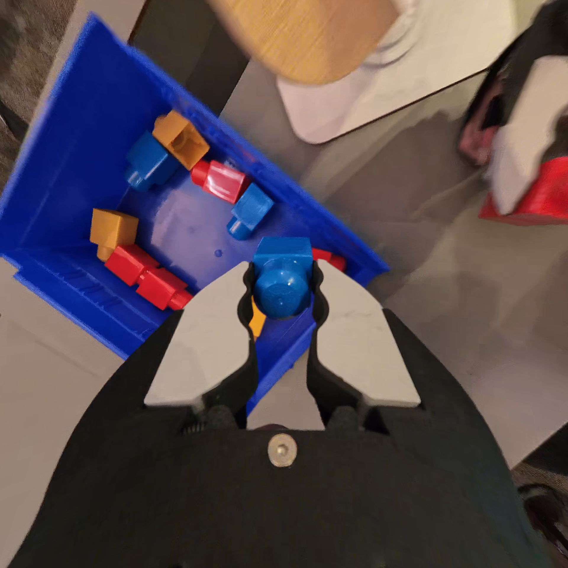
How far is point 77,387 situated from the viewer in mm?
403

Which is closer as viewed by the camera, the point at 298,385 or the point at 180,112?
the point at 180,112

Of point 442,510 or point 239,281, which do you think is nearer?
point 442,510

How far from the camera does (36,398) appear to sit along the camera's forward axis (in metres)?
0.413

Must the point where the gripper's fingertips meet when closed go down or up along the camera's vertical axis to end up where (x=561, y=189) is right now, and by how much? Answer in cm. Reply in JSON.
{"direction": "up", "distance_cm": 4.2}

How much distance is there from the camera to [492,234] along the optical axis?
0.271 meters

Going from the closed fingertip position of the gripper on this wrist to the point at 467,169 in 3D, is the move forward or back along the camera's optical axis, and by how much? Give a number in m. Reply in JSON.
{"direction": "forward", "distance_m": 0.117}

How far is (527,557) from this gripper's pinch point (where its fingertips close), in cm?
12.4

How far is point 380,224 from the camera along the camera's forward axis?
0.277 m

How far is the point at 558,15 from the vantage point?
14.3cm

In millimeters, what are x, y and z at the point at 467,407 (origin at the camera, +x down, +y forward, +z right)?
(31, 61, 47)

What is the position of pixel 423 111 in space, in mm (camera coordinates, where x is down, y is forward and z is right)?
(-182, 251, 147)

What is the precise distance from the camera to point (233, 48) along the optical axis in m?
0.250

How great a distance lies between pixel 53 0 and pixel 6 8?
18.9 cm

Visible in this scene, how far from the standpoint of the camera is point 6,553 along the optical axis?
488 mm

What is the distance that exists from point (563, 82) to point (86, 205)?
0.398 metres

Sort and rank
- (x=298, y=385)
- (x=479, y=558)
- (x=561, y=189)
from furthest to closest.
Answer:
(x=298, y=385) → (x=561, y=189) → (x=479, y=558)

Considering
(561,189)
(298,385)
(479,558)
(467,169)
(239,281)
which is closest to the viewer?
(479,558)

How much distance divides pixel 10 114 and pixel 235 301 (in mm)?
1521

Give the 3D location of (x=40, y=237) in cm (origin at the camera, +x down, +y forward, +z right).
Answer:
(-4.7, 23.8, -24.3)

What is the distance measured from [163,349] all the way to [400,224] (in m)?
0.280

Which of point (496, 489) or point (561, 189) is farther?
point (561, 189)

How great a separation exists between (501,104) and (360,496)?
236mm

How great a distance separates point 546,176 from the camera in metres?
0.140

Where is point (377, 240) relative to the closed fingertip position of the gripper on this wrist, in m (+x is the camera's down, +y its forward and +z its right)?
(-0.041, 0.138, 0.110)

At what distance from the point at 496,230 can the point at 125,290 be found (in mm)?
429

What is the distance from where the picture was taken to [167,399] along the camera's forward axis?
0.062 meters
